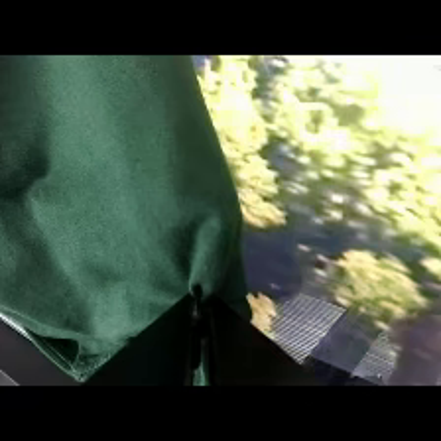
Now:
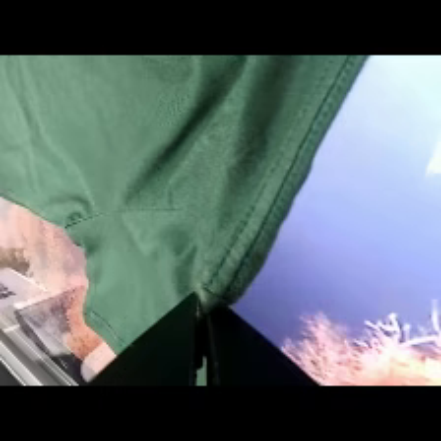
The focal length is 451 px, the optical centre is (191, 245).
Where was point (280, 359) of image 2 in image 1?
on the gripper
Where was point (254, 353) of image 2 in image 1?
on the gripper
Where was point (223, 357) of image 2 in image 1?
on the gripper
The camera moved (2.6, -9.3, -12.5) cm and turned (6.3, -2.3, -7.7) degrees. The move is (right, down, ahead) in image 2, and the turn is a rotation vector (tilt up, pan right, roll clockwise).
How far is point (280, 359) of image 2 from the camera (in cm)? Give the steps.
Same point in image 1: it moves with the camera, so can't triangulate
Estimated depth ≈ 13.3 cm
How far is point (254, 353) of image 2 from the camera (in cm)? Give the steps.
Same point in image 1: it moves with the camera, so can't triangulate
Estimated depth ≈ 13.6 cm
